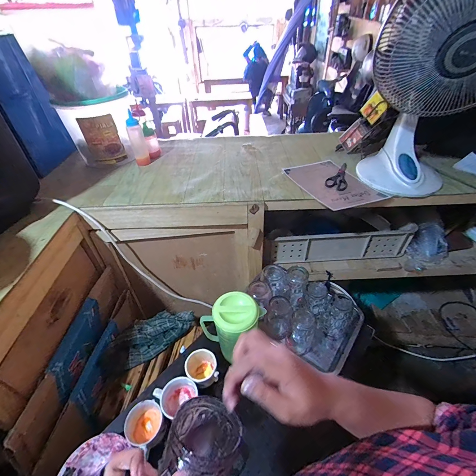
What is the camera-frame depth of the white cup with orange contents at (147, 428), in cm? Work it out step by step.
Opposite edges: (160, 407), (130, 445)
True size across the line of sight ≈ 10.8 cm
Size in the image = √((160 − 130)² + (445 − 407)²) = 48 px
Focal length ≈ 250 px
Depth = focal length × true size ÷ size in the image = 250 × 10.8 ÷ 48 = 56.2 cm
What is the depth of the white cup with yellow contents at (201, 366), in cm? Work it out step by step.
Opposite edges: (202, 348), (201, 388)
True size across the line of sight ≈ 10.2 cm
Size in the image = √((202 − 201)² + (388 − 348)²) = 40 px
Depth = focal length × true size ÷ size in the image = 250 × 10.2 ÷ 40 = 63.8 cm
